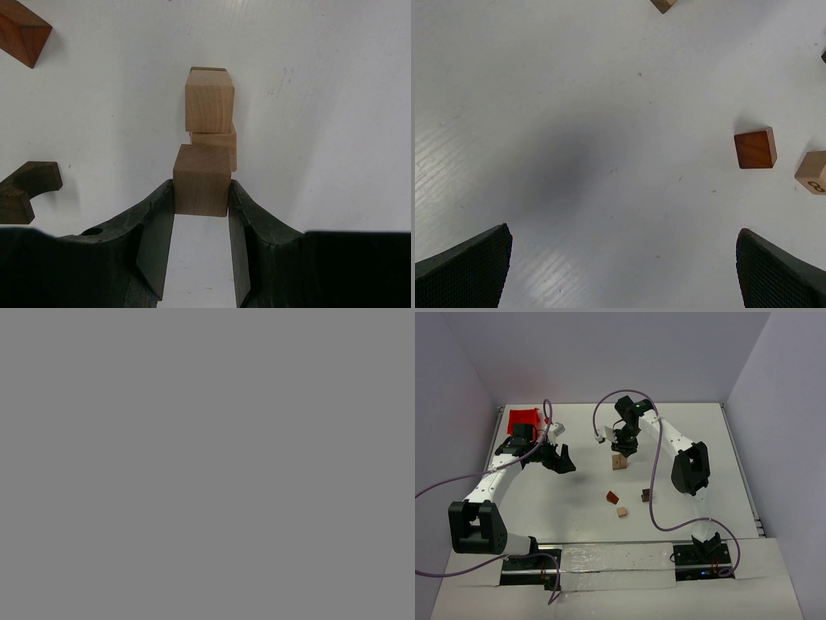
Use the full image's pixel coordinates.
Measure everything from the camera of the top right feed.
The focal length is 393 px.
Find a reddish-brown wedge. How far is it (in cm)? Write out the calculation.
Position in the image: (755, 149)
Endpoints: (752, 131), (759, 168)
Size in the image = √((759 − 752)² + (168 − 131)²) = 38 px
Real size ≈ 3.0 cm
Distance = focal length × real size ÷ size in the image = 393 × 3.0 ÷ 38 = 31.0 cm
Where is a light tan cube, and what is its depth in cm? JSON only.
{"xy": [822, 172], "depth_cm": 33.4}
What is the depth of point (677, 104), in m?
0.312
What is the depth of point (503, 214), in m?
0.266
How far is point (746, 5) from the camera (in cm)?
33.5
